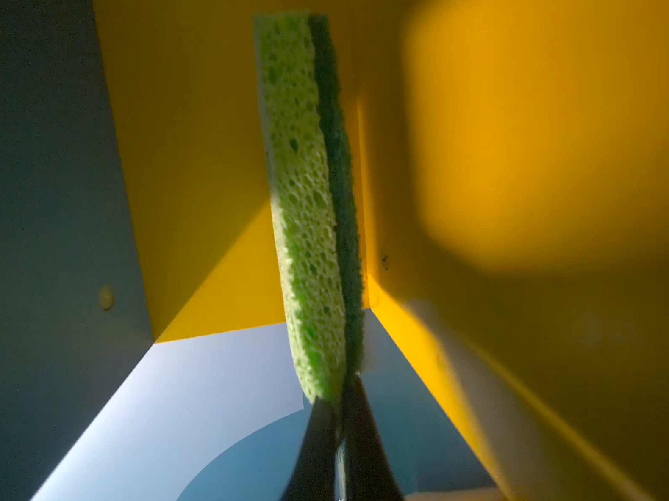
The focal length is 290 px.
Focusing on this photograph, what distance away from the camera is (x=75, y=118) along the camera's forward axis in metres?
0.105

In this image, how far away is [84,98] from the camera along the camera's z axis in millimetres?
111

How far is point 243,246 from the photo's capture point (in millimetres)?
152

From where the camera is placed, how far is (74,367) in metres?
0.099

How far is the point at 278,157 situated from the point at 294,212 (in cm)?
1.5

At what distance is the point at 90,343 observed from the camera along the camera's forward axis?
0.350 feet

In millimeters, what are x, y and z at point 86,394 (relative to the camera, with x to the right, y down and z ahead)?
(-88, 48, 104)

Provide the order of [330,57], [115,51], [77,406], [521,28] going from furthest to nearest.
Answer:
[115,51]
[77,406]
[330,57]
[521,28]

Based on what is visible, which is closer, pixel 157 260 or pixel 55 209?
pixel 55 209

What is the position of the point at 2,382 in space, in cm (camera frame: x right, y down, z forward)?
(-8.5, 3.2, 7.5)

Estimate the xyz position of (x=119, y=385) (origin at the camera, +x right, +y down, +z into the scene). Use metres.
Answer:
(-0.090, 0.053, 0.122)

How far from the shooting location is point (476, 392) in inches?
3.32

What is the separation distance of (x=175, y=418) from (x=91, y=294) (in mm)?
537

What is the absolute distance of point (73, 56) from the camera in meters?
0.106

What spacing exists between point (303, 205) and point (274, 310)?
9.7cm

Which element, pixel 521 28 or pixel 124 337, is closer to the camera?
pixel 521 28

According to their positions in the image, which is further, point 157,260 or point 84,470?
point 84,470

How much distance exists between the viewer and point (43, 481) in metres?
0.085

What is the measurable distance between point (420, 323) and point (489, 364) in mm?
37

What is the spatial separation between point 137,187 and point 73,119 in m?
0.037

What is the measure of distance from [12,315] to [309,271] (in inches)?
3.20

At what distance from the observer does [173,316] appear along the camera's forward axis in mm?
153

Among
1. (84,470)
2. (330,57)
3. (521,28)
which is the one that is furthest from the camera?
(84,470)
